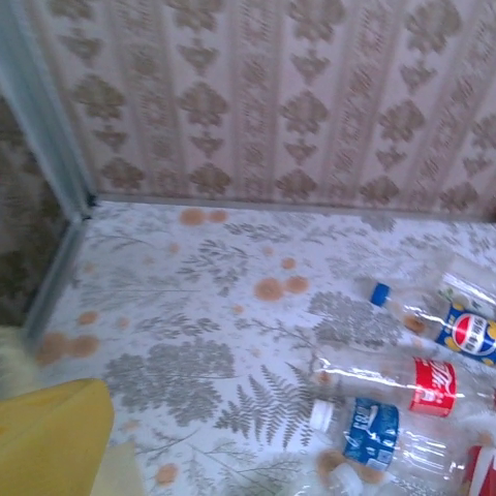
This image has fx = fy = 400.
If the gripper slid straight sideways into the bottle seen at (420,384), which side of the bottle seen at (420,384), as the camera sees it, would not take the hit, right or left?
right
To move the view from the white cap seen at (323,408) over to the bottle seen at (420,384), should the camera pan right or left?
right
